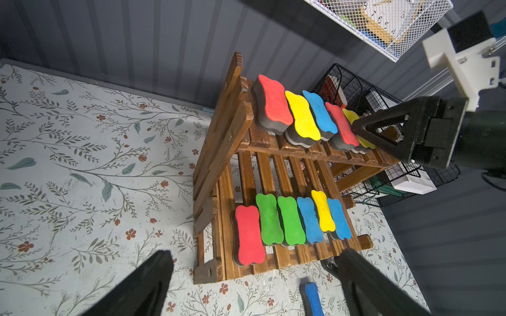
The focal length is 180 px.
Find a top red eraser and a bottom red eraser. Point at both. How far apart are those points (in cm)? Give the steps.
Top red eraser: at (350, 138), depth ~ 23.4 cm
Bottom red eraser: at (252, 250), depth ~ 22.3 cm
Offset in the image plane ~ 18.6 cm
Depth offset = 23.4 - 22.3 = 1.1 cm
Total distance = sqrt(offset in the image plane**2 + depth offset**2) = sqrt(18.6**2 + 1.1**2) = 18.6 cm
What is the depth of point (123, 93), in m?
0.45
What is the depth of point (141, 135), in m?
0.42
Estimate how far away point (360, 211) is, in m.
0.63
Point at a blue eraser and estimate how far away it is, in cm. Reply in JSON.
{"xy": [304, 202], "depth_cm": 30.2}
